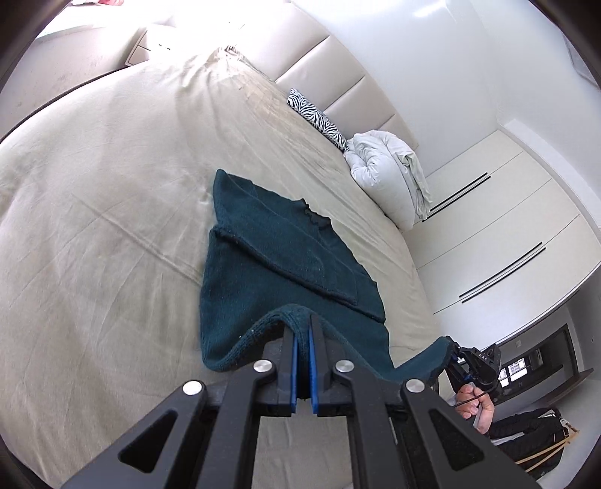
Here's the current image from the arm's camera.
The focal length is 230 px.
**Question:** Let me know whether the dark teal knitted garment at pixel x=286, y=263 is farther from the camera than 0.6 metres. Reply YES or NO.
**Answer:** NO

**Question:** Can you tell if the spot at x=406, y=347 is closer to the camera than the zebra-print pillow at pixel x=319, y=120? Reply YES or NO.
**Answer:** YES

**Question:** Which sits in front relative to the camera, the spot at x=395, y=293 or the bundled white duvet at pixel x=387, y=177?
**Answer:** Going with the spot at x=395, y=293.

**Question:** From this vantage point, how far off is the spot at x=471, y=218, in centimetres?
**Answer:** Approximately 164.3 centimetres.

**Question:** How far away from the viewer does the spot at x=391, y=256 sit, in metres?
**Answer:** I'd say 0.999 metres.

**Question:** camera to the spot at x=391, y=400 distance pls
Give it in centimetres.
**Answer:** 6.0 centimetres, roughly.

